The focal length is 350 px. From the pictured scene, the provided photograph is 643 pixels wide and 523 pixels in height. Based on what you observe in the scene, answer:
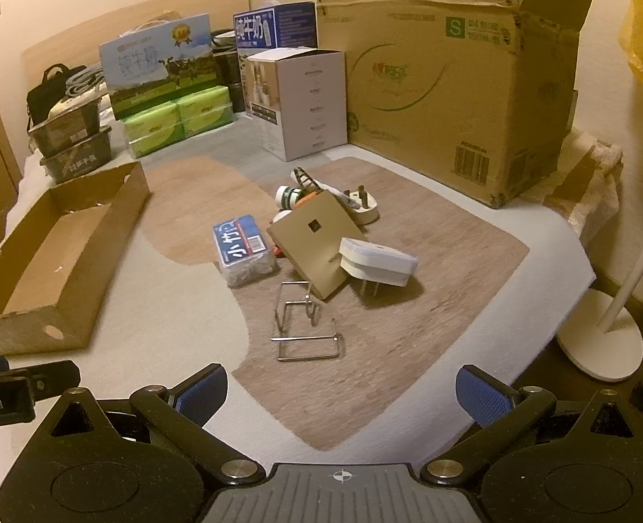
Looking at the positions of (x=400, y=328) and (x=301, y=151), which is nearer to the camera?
(x=400, y=328)

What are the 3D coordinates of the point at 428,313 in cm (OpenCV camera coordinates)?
(10.0, 4.8, 31.6)

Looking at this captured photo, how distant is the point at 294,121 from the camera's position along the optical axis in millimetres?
559

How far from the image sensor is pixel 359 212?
0.422 m

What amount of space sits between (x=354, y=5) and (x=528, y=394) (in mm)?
592

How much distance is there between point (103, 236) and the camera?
0.383 meters

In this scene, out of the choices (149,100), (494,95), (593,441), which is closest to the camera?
(593,441)

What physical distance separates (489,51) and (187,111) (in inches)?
25.78

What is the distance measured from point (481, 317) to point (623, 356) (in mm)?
784

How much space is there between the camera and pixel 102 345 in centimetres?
31.4

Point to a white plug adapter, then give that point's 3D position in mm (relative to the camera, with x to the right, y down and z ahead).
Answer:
(378, 266), at (49, 4, 303)

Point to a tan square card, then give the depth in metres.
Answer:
(314, 245), 0.351 metres

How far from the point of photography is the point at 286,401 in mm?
261

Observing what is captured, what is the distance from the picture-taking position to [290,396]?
26.4cm

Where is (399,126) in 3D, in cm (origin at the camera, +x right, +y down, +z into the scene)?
(12.0, -21.5, 51.8)

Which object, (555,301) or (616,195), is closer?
(555,301)

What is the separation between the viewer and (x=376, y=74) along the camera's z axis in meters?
0.499

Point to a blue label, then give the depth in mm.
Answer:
(244,252), 361 mm

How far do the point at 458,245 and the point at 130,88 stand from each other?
0.775 meters

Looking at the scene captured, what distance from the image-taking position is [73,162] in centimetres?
67.4

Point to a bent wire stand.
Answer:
[305,330]
